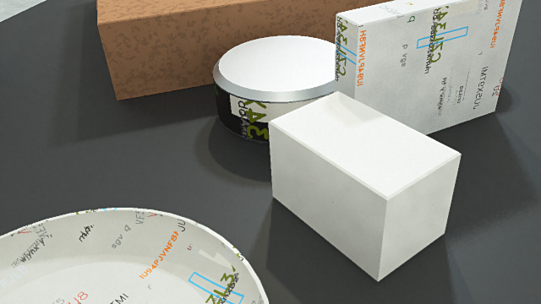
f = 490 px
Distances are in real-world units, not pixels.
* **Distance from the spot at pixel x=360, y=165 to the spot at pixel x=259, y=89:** 9.3 centimeters
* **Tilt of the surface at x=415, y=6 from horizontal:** 1°
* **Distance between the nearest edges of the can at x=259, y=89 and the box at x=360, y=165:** 2.1 centimeters
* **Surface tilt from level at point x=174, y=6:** 0°
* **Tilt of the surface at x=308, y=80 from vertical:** 90°
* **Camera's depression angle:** 35°
